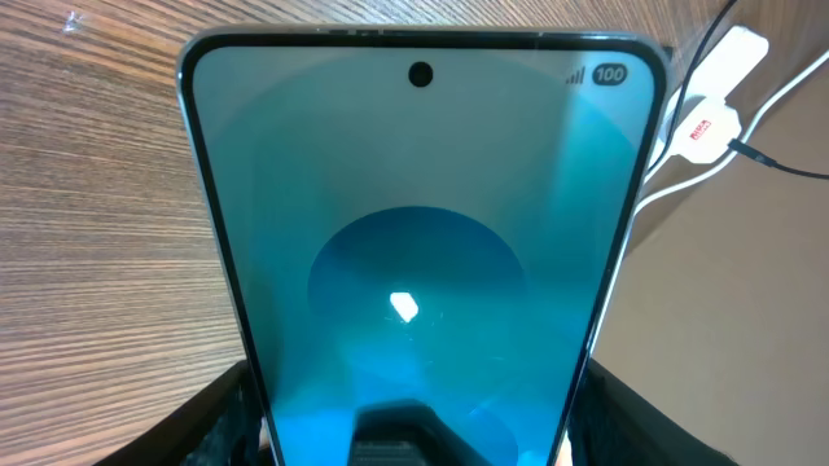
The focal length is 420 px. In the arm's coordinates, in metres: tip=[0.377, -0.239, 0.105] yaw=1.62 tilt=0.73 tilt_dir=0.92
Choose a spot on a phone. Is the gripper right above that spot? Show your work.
Phone: at (421, 155)
Spot straight below the gripper: (411, 382)
Error right in the image ~ 0.012 m
Error up in the image ~ 0.050 m
Image right, in the arm's axes = (cos(yaw), sin(yaw)) = (cos(1.62), sin(1.62)) = (-0.049, 0.999)
Image up, in the arm's axes = (-sin(yaw), cos(yaw)) = (-0.999, -0.049)
Move = error right * image right + error up * image up = 0.012 * (-0.049, 0.999) + 0.050 * (-0.999, -0.049) = (-0.051, 0.010) m
Target = tip + move = (0.377, -0.239) + (-0.051, 0.010) = (0.326, -0.229) m
Length of the move = sqrt((-0.051)**2 + 0.010**2) = 0.052 m
Lined up (within 0.02 m)? 0.052 >= 0.02, so no
